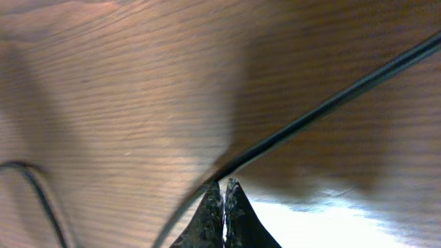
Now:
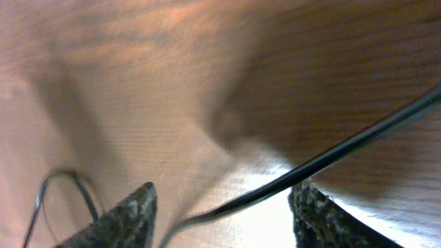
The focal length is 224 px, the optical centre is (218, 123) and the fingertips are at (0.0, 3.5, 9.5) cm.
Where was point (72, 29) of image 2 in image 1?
out of view
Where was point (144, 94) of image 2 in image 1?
[106, 57]
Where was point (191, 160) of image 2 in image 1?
[162, 128]
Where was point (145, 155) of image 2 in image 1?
[108, 128]
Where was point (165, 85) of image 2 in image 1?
[130, 45]
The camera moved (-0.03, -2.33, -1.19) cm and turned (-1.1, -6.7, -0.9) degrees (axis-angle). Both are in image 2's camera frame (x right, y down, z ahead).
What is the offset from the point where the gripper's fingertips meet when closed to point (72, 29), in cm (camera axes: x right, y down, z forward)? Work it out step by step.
In image 1: out of view, so can't triangulate
Depth by eye ≈ 18.0 cm
Right of the camera ≈ -11.9 cm
Down from the camera ≈ -7.6 cm
From the fingertips = (right, down, depth) − fingertips = (-11.9, -7.6, 18.0) − (0.0, 3.5, 9.5) = (-11.9, -11.1, 8.5) cm
Would the fingertips close on that exact spot? no
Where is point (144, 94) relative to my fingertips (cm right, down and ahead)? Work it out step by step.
In image 1: (106, 57)
Lens distortion: small
Without the rotation = (106, 57) rotated by (1.1, 6.7, 0.9) degrees = (138, 54)
Parallax in y = 54 − 94 = -40 px
Pixels from centre = 54 − 123 = -69 px
Depth = (focal length × move down − pixels from centre × move ahead) ÷ parallax = (224 × (-2.33) − (-69) × (-1.19)) ÷ (-40) = (-521.92 − 82.11) ÷ (-40) = -604.03 ÷ (-40) = 15.1 cm
Right of the camera = (x − centre x) × depth ÷ focal length = (144 − 218) × 15.1 ÷ 224 = -5.0 cm
Down from the camera = (y − centre y) × depth ÷ focal length = (94 − 123) × 15.1 ÷ 224 = -2.0 cm
From the fingertips = (right, down, depth) − fingertips = (-5.0, -2.0, 15.1) − (0.0, 3.5, 9.5) = (-5.0, -5.5, 5.6) cm
Would the fingertips close on that exact spot? no
